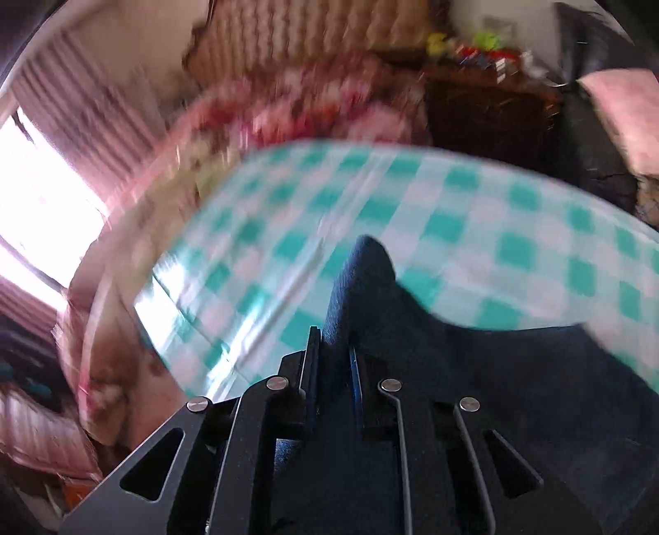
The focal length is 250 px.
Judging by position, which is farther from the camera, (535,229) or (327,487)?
(535,229)

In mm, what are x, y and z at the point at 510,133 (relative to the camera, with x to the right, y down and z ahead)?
(681, -532, 681)

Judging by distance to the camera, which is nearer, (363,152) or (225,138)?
(363,152)

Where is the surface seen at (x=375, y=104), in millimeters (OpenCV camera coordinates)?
(171, -665, 835)

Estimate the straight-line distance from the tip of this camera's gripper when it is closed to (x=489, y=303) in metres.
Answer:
0.227

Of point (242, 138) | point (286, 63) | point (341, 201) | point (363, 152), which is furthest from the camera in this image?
point (286, 63)

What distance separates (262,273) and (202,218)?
0.284 meters

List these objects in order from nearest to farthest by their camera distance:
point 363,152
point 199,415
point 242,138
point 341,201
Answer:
1. point 199,415
2. point 341,201
3. point 363,152
4. point 242,138

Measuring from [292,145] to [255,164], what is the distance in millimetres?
109

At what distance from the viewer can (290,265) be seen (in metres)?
0.392

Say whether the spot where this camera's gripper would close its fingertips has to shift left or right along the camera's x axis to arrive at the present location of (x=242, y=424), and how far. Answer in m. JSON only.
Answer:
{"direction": "left", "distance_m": 0.026}

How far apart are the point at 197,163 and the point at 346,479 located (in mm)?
1005

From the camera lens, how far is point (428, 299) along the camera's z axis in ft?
0.952

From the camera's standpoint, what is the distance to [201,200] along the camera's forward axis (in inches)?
26.07

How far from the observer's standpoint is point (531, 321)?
0.744ft

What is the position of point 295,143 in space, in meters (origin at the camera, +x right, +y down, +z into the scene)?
(-0.095, -0.336, 0.595)

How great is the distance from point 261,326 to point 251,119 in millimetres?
912

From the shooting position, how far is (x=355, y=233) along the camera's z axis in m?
0.379

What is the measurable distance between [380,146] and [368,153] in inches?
1.27

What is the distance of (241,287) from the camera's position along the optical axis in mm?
405

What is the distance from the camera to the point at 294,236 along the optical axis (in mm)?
421

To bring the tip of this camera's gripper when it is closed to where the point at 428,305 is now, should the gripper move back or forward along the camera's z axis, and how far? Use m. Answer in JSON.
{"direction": "forward", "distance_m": 0.157}

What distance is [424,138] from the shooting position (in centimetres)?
87.1

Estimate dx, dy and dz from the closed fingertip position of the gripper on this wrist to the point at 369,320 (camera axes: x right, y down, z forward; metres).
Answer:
(0.019, -0.011, 0.003)

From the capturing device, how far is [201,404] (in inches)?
2.57

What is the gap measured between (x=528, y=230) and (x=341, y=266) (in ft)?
0.935

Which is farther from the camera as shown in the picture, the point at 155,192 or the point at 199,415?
the point at 155,192
